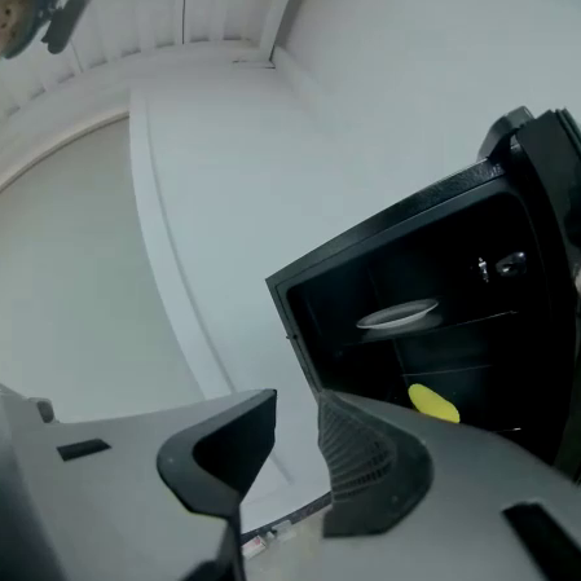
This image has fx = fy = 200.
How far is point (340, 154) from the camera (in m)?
0.926
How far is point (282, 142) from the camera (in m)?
0.836
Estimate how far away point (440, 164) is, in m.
0.576
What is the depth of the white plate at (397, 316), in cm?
39.8
